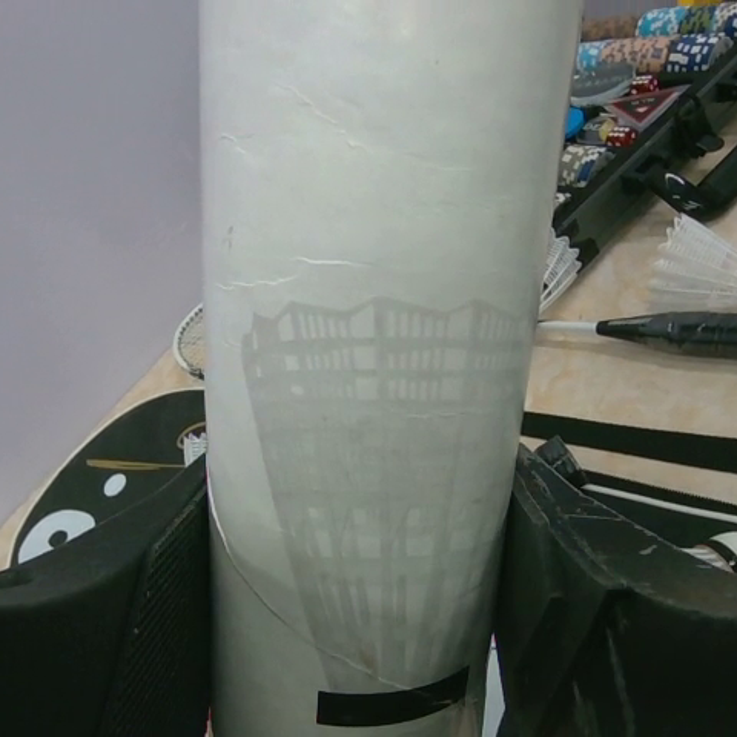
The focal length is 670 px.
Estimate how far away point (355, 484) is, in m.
0.091
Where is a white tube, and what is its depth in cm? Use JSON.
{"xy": [386, 106], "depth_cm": 7.8}
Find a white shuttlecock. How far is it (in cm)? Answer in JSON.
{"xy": [711, 277], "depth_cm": 39.4}
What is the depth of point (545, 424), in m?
0.416
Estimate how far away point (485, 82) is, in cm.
7.9
